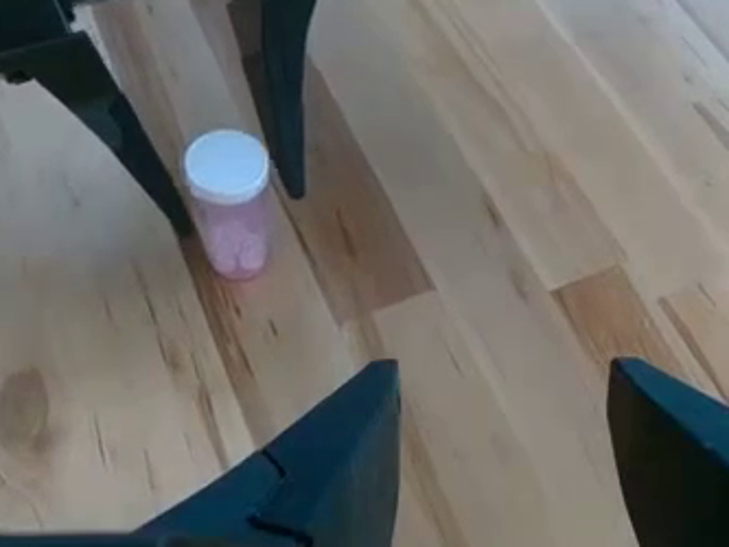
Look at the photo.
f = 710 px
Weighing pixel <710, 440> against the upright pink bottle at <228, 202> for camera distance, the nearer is pixel <710, 440>.
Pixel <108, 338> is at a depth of 270 millimetres.
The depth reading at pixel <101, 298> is 278 millimetres.
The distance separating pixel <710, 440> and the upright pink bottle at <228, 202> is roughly 187 millimetres.
